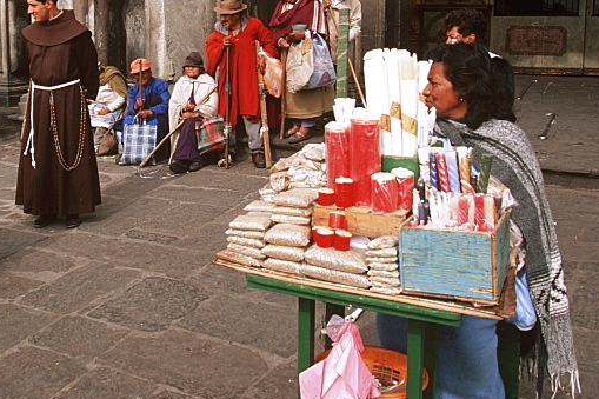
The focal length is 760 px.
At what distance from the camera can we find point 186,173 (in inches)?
293

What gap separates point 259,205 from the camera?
8.75 feet

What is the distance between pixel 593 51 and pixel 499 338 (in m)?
11.8

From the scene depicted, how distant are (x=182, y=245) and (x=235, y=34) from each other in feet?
10.1

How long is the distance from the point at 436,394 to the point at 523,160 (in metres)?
0.86

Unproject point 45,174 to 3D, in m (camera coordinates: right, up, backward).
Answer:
(-1.94, 0.18, -5.63)

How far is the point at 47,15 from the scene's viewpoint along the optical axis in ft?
18.3

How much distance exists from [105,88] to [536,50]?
8.59 meters

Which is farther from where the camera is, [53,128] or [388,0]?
[388,0]

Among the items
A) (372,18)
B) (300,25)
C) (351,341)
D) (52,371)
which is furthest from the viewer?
(372,18)

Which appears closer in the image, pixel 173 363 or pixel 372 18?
pixel 173 363

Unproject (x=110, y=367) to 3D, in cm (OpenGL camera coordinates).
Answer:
(-90, -79, -359)

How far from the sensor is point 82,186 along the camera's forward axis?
570cm

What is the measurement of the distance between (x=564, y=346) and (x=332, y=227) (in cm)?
103

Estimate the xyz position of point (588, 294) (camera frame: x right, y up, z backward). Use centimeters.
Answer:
(158, -51, -451)

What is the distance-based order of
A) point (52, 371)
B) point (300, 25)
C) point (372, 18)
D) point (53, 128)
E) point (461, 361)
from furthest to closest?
point (372, 18), point (300, 25), point (53, 128), point (52, 371), point (461, 361)

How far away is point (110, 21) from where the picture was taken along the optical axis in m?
8.88

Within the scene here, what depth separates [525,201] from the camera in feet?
9.00

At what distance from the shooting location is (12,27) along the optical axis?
9599 mm

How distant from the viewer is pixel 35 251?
5198 millimetres

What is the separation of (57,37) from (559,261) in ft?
13.5

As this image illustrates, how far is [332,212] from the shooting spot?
8.12ft

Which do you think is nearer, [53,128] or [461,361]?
[461,361]
